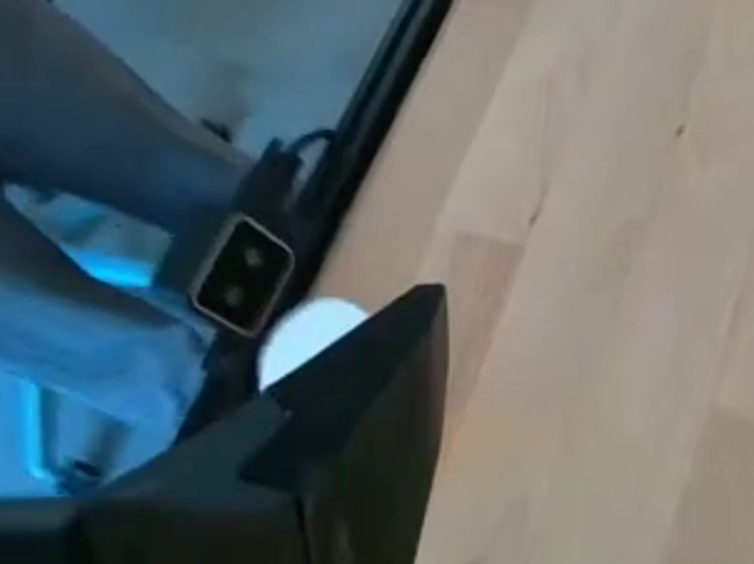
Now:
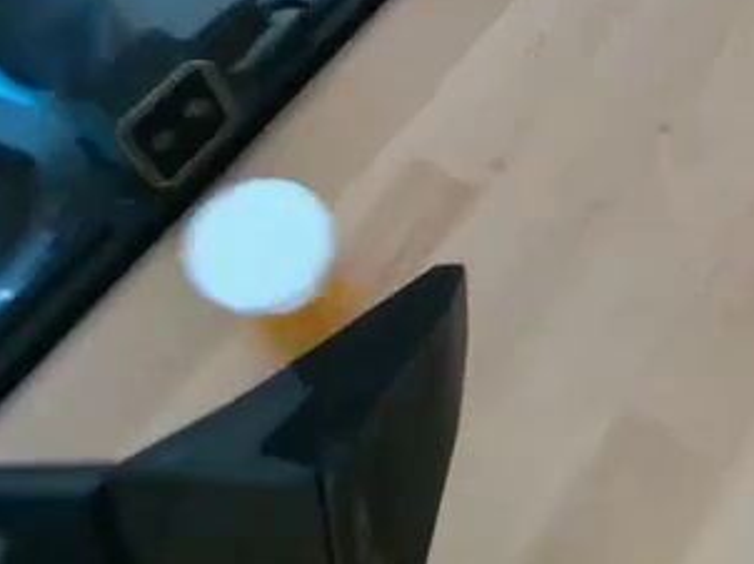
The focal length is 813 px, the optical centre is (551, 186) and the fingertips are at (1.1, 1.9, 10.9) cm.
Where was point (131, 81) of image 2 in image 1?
[191, 253]
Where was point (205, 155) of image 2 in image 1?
[279, 295]
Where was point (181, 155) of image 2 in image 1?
[255, 304]
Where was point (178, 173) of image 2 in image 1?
[259, 320]
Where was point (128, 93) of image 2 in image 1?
[189, 266]
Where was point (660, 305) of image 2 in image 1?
[714, 303]
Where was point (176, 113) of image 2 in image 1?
[239, 267]
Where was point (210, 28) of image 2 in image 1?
[245, 185]
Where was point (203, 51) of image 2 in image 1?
[241, 206]
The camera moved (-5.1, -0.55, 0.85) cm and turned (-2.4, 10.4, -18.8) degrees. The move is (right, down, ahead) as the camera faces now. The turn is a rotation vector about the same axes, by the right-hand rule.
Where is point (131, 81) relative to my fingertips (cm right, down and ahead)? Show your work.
In image 1: (191, 253)
Lens distortion: small
Without the rotation = (191, 253) rotated by (2.4, -10.4, 18.8) degrees = (2, 67)
Parallax in x = 2 − 131 = -129 px
Pixels from centre = 2 − 551 = -549 px
Depth = (focal length × move right − pixels from centre × move ahead) / parallax = (813 × (-5.1) − (-549) × 0.85) / (-129) = (-4146.3 − (-466.65)) / (-129) = -3679.65 / (-129) = 28.5 cm
Right of the camera = (x − centre x) × depth / focal length = (131 − 551) × 28.5 / 813 = -14.7 cm
Down from the camera = (y − centre y) × depth / focal length = (81 − 186) × 28.5 / 813 = -3.7 cm
Offset = (right, down, depth) − fingertips = (-14.7, -3.7, 28.5) − (1.1, 1.9, 10.9) = (-15.8, -5.6, 17.6) cm
Would the fingertips close on that exact spot? no
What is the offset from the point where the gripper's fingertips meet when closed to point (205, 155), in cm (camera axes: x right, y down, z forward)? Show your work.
In image 1: (279, 295)
Lens distortion: small
Without the rotation = (279, 295) rotated by (2.4, -10.4, 18.8) degrees = (88, 142)
Parallax in x = 88 − 205 = -117 px
Pixels from centre = 88 − 551 = -463 px
Depth = (focal length × move right − pixels from centre × move ahead) / parallax = (813 × (-5.1) − (-463) × 0.85) / (-117) = (-4146.3 − (-393.55)) / (-117) = -3752.75 / (-117) = 32.1 cm
Right of the camera = (x − centre x) × depth / focal length = (205 − 551) × 32.1 / 813 = -13.7 cm
Down from the camera = (y − centre y) × depth / focal length = (155 − 186) × 32.1 / 813 = -1.2 cm
Offset = (right, down, depth) − fingertips = (-13.7, -1.2, 32.1) − (1.1, 1.9, 10.9) = (-14.8, -3.1, 21.2) cm
Would the fingertips close on that exact spot? no
